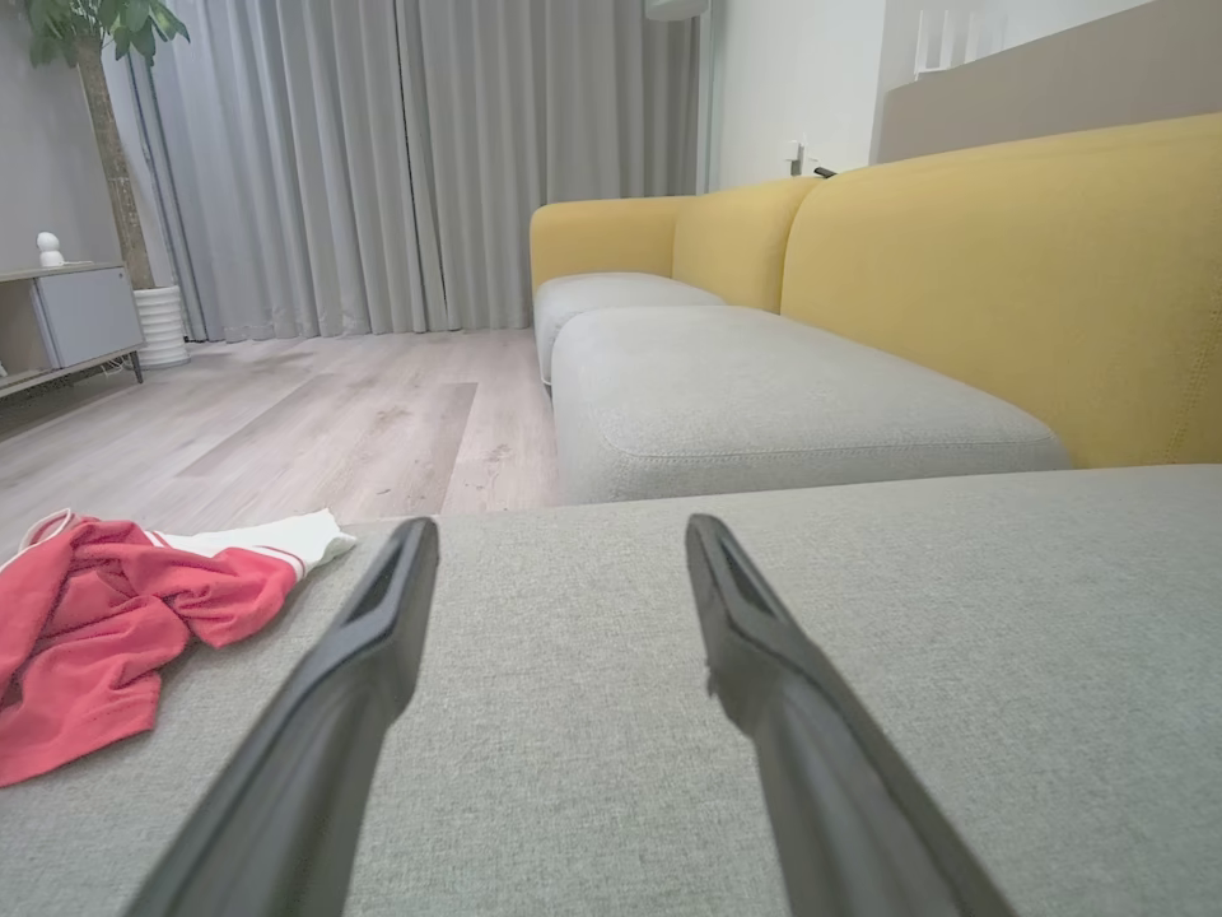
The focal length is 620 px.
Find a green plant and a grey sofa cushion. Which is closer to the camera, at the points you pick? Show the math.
Green plant: pixel (135, 36), depth ≈ 242.8 cm
Grey sofa cushion: pixel (713, 399), depth ≈ 77.0 cm
Compare the depths: 77.0 < 242.8
Closer to the camera: grey sofa cushion
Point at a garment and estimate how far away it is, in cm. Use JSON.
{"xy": [17, 683], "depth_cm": 26.3}
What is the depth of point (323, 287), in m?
3.556
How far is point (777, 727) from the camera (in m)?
0.074
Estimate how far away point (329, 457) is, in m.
1.703
